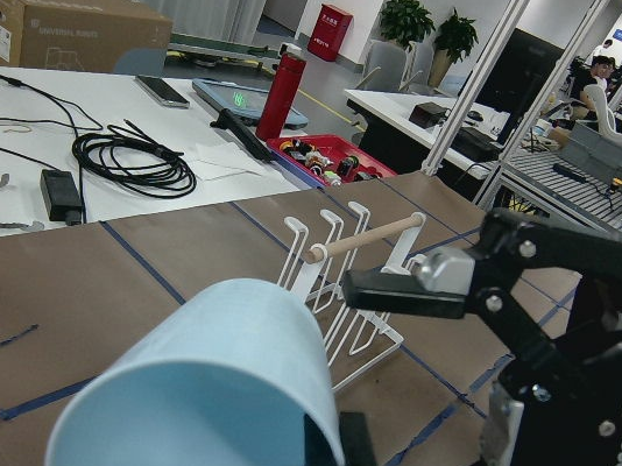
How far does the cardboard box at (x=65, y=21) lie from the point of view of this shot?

267.4 cm

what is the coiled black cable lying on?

the white table

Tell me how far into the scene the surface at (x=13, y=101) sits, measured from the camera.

107.9 cm

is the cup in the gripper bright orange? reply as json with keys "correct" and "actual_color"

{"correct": false, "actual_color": "light blue"}

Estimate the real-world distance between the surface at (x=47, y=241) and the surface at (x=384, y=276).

58.4 cm

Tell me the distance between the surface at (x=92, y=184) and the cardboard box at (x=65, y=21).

215.2 cm

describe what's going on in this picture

a robot gripper holds a cup over a brown surface marked with blue tape, with a white wire rack nearby and an office-like workspace behind it.

